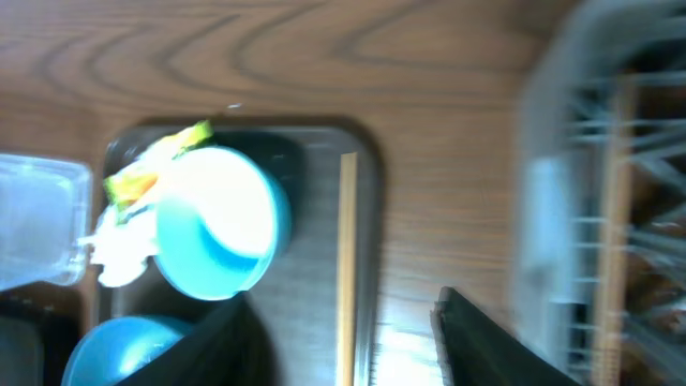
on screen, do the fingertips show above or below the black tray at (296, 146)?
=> Below
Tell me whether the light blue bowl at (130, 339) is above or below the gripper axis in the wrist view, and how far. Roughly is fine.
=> Down: 21 cm
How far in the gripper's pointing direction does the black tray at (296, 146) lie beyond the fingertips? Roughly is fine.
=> About 22 cm
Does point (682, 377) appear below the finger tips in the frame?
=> Yes
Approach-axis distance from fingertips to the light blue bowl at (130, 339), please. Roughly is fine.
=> About 18 cm
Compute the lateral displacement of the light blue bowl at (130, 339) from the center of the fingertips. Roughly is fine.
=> Left: 21 cm
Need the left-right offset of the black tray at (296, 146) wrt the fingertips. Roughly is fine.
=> Left: 4 cm
